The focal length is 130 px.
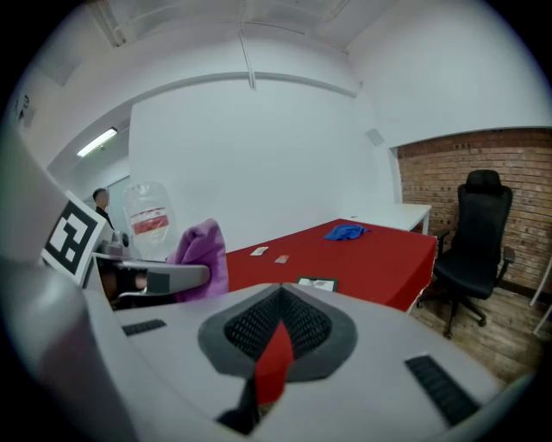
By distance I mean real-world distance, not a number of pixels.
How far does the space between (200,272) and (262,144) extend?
971 millimetres

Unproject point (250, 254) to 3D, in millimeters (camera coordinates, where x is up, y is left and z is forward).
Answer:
(-221, 175, 804)

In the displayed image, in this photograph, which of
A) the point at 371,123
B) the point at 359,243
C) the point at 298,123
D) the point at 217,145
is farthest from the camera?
the point at 371,123

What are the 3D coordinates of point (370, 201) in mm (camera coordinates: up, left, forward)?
(201, -1034, 1274)

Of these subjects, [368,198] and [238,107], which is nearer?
[238,107]

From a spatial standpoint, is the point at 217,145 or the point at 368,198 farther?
the point at 368,198

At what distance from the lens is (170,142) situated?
681 mm

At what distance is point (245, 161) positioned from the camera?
86.2 cm

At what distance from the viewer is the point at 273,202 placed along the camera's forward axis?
3.131 ft

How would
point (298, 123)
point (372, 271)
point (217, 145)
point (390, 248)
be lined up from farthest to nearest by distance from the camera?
1. point (298, 123)
2. point (217, 145)
3. point (390, 248)
4. point (372, 271)

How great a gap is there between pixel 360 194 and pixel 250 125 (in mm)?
1219

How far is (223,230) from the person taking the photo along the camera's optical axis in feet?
2.851

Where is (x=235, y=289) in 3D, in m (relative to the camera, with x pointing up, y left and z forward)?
(-0.288, 0.173, 0.483)

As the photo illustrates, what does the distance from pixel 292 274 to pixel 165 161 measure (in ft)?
3.513

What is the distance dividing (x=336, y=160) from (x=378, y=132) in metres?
0.757

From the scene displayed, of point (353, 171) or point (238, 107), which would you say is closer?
point (238, 107)

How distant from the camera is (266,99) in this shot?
0.845m

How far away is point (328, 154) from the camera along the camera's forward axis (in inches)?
41.54

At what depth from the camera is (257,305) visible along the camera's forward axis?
7.2 centimetres

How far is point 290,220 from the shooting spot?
3.308 feet

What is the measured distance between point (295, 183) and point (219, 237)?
90.8cm

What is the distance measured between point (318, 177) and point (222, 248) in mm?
1050

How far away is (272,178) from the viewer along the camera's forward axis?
3.057ft
